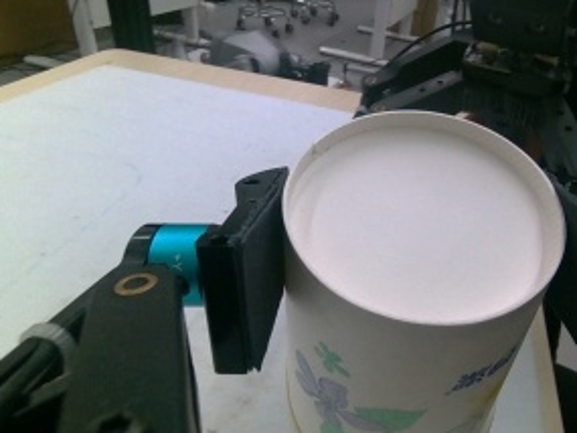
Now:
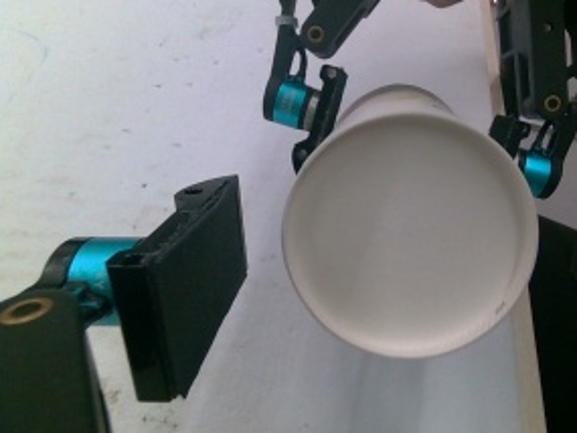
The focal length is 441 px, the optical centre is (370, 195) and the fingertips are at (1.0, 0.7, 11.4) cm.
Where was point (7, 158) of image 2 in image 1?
[91, 257]
